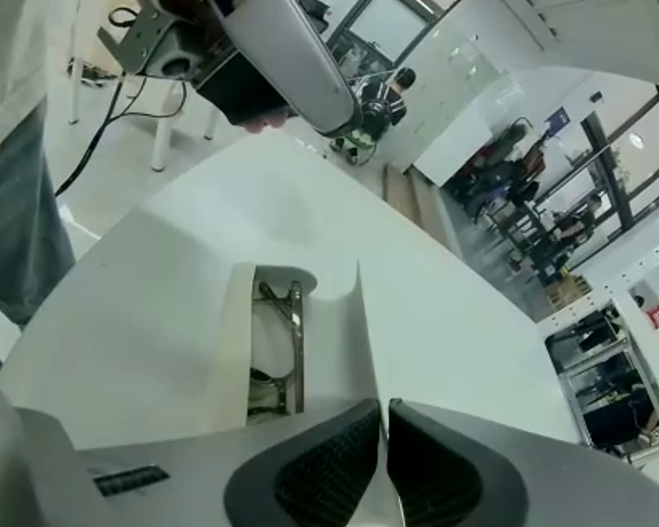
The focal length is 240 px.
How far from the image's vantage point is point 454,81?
213.4cm

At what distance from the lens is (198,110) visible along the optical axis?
5.563 ft

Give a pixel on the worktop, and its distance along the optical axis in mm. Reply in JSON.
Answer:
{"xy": [436, 301], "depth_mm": 302}

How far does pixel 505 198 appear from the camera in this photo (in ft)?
10.055

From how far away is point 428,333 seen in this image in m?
0.251

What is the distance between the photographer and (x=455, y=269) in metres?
0.402

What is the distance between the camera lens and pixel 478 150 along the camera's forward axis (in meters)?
2.710

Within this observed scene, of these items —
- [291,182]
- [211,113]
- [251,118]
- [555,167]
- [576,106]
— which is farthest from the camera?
[555,167]

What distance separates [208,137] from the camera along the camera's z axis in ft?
5.169

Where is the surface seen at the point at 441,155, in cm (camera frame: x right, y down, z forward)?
(133.0, -138.5, 267.5)

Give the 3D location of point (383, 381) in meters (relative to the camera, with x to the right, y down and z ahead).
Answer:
(0.041, 0.098, 0.183)

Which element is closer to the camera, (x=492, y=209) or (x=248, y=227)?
(x=248, y=227)

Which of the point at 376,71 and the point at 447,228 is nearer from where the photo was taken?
the point at 447,228

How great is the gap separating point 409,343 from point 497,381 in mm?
175

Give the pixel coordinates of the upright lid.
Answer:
(354,341)

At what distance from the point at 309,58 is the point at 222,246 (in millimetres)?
144

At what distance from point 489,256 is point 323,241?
2932 millimetres

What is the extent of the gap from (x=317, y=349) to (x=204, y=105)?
91.57 inches

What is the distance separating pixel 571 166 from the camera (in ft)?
8.580
